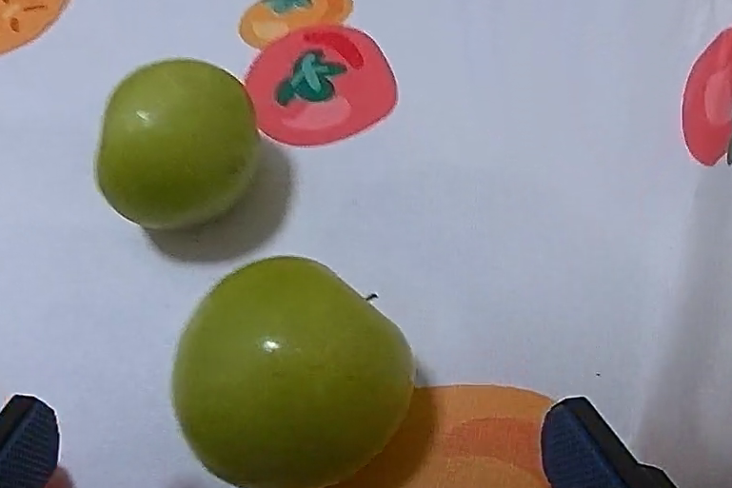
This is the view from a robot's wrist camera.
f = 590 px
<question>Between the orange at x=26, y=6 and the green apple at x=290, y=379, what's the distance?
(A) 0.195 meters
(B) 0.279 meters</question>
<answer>(B) 0.279 meters</answer>
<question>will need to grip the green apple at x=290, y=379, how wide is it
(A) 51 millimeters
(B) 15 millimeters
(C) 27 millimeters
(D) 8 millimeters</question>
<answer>(A) 51 millimeters</answer>
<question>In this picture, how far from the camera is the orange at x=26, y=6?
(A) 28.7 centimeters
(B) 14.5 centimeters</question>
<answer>(A) 28.7 centimeters</answer>
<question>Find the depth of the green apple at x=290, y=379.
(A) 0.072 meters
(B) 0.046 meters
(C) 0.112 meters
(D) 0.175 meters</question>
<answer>(C) 0.112 meters</answer>
